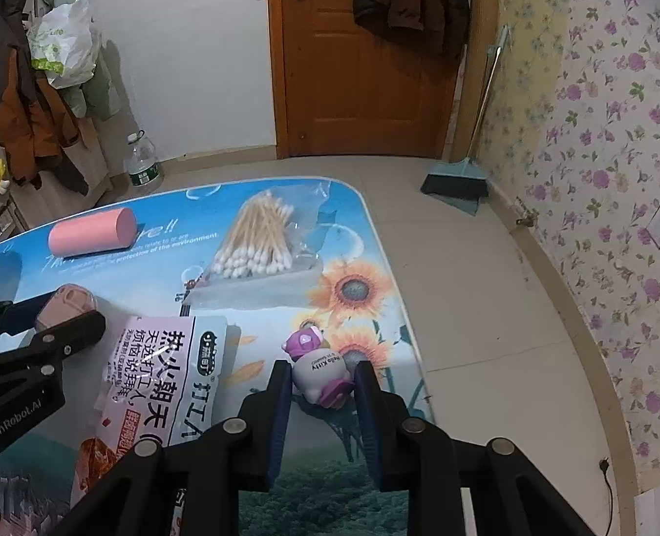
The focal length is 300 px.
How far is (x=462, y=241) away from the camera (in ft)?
3.481

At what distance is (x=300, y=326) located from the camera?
0.155 meters

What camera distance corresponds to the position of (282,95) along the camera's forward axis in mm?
1227

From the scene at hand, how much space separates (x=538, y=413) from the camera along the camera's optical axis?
600 mm

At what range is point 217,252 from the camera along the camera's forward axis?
0.583ft

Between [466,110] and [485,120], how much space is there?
0.105 metres

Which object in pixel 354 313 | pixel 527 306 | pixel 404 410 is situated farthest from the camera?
pixel 527 306

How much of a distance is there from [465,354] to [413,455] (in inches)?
30.94

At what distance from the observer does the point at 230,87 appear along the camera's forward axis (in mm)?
1163

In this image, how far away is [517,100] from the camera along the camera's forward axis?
3.007 ft

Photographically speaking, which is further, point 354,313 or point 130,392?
point 354,313

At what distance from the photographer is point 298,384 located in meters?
0.113

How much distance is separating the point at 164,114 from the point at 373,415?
1605 mm

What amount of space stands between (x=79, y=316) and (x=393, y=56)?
148.8 cm

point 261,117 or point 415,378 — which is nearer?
point 415,378

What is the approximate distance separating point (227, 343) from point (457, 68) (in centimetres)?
160.4

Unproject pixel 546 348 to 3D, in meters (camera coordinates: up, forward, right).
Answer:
(-0.238, 0.739, 0.688)

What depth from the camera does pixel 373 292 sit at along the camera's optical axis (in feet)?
0.568

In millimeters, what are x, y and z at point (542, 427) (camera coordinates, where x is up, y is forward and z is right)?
(-416, 570, 586)

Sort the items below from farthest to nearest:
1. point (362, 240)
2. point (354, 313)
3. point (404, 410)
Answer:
point (362, 240) > point (354, 313) > point (404, 410)

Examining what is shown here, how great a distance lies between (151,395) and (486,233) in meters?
1.246

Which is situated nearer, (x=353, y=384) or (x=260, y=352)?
(x=353, y=384)

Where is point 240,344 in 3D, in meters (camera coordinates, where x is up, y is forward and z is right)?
(-0.039, 0.145, -0.046)
